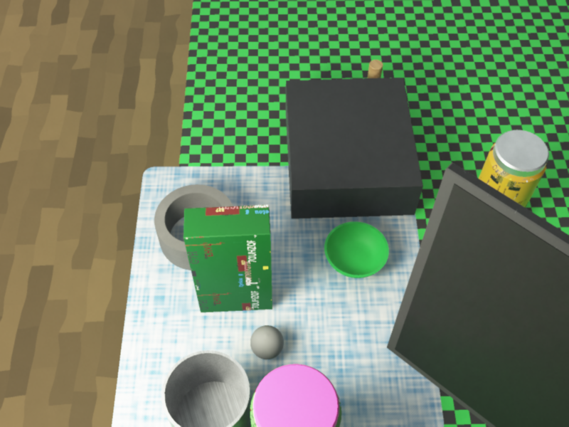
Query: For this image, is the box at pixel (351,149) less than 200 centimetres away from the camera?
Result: yes
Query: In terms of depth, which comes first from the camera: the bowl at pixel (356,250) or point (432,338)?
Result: point (432,338)
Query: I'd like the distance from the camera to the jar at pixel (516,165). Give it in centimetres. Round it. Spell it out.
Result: eighty-four centimetres
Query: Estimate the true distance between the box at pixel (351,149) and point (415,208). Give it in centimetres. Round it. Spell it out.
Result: twelve centimetres
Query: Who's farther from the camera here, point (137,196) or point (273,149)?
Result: point (137,196)
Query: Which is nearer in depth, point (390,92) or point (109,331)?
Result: point (390,92)
